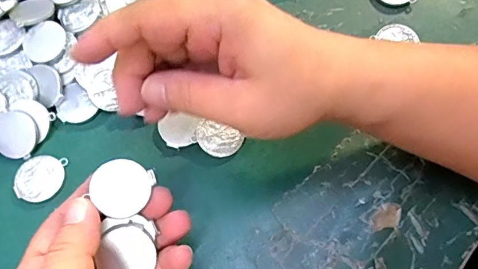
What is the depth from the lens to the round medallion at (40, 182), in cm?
27.9
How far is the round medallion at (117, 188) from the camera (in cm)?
22.6
